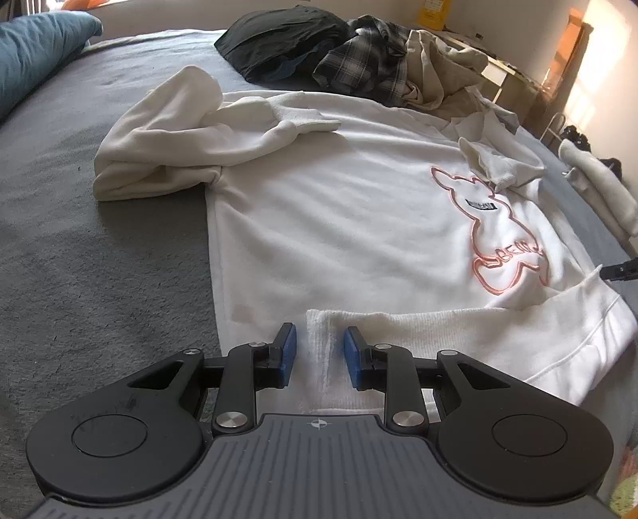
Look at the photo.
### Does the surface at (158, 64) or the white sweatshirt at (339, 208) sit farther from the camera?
the surface at (158, 64)

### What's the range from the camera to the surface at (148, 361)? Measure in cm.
13.1 cm

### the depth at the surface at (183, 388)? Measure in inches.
2.8 in

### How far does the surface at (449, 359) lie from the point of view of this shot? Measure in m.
0.092 m

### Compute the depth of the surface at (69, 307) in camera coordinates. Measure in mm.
131 mm

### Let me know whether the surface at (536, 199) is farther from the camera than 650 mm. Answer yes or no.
no

